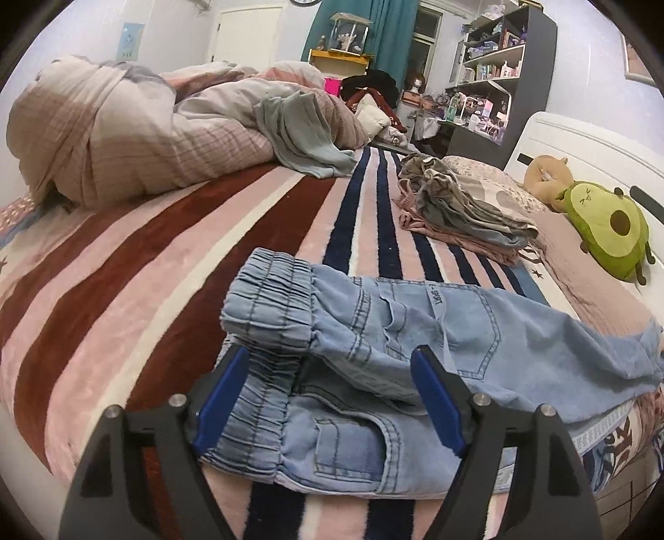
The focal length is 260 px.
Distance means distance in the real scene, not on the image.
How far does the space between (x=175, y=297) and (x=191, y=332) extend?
1.76 inches

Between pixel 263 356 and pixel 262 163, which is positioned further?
pixel 262 163

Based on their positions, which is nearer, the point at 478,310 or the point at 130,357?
the point at 130,357

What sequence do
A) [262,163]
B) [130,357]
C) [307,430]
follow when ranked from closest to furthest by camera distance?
[307,430] → [130,357] → [262,163]

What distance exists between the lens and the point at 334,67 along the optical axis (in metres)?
2.006

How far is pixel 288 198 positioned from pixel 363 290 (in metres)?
0.304

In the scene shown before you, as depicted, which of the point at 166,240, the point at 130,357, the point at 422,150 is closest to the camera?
the point at 130,357

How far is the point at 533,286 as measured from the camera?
38.8 cm

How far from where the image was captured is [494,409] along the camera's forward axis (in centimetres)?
6.2

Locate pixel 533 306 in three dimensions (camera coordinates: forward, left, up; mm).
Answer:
(219, -230, -31)

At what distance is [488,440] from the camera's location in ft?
0.166

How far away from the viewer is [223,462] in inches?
3.72

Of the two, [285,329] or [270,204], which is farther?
[270,204]

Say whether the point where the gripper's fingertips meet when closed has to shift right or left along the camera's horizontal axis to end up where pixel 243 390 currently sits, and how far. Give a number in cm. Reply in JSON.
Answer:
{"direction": "left", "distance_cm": 4.9}

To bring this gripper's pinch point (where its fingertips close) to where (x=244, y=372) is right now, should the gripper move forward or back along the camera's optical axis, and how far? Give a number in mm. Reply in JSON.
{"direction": "back", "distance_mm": 27}

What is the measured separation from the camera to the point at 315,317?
0.469 feet

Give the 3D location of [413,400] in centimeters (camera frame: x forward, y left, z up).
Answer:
(14.3, -5.3, -7.7)

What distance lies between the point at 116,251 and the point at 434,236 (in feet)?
1.634

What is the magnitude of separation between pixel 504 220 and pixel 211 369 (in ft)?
1.726

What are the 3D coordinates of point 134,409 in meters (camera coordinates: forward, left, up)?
(0.119, 0.134, -0.089)

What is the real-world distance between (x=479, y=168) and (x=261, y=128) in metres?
1.071

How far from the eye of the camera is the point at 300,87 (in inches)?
21.99

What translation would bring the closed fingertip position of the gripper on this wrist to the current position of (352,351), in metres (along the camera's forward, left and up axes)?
(-0.004, -0.012, -0.002)

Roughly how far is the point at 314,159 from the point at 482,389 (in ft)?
1.938

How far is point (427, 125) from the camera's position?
4.889 ft

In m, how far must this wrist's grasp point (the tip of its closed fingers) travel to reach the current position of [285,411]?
0.050

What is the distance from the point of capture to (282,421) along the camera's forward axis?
12.6 centimetres
